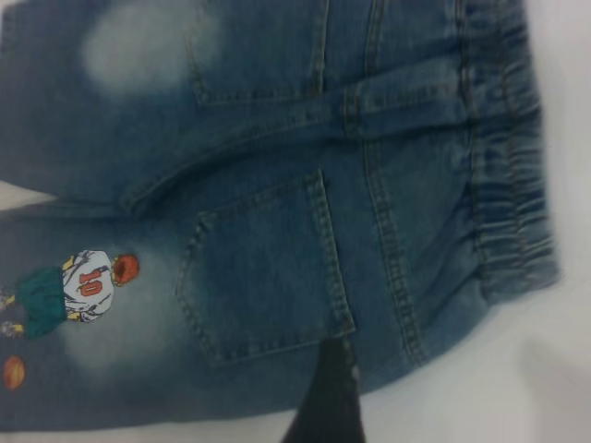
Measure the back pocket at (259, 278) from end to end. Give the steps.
True size ≈ 11.5 cm
Opposite edges: (241, 201), (277, 352)
Size in the image = √((277 − 241)² + (352 − 201)²) = 155 px
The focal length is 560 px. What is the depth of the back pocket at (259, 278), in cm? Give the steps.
Depth = focal length × true size ÷ size in the image = 560 × 11.5 ÷ 155 = 41.5 cm
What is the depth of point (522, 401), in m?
0.317
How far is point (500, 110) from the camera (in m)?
0.346
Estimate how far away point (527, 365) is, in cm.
31.9
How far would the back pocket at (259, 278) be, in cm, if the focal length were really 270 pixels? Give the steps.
Depth = focal length × true size ÷ size in the image = 270 × 11.5 ÷ 155 = 20.0 cm
